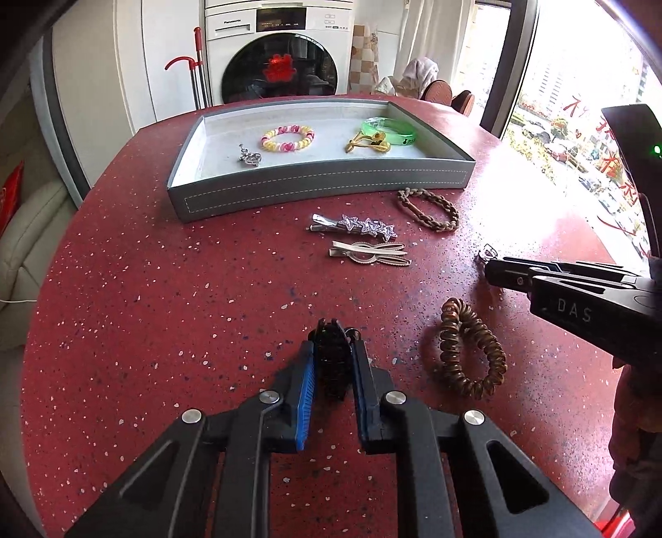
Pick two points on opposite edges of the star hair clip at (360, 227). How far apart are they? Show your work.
True size ≈ 6.1 cm
Edge pixels: (312, 220), (395, 232)
Size in the image = √((395 - 312)² + (232 - 220)²) = 84 px
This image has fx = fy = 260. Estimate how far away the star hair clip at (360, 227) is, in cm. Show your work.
Distance = focal length × true size / size in the image = 260 × 6.1 / 84 = 18.9 cm
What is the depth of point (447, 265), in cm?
17.4
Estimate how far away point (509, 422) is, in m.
0.108
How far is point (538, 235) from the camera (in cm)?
21.4
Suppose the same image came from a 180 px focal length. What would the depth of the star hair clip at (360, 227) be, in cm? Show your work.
Distance = focal length × true size / size in the image = 180 × 6.1 / 84 = 13.1 cm
